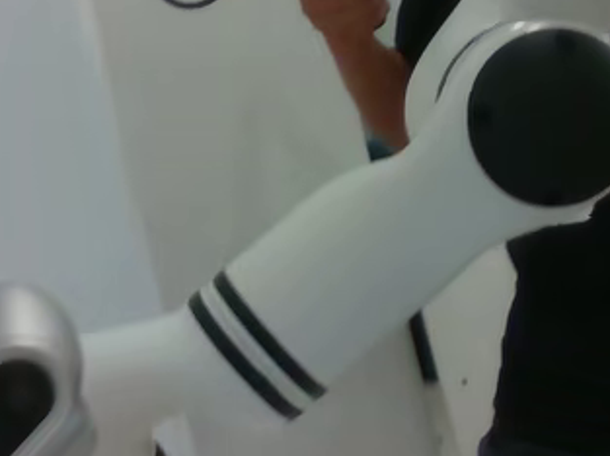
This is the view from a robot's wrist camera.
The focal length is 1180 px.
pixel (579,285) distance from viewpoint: 38.5 in
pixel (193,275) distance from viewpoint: 68.0 in
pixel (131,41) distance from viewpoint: 68.3 in
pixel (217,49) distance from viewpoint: 68.6 in
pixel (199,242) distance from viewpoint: 68.1 in
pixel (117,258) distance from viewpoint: 29.3 in
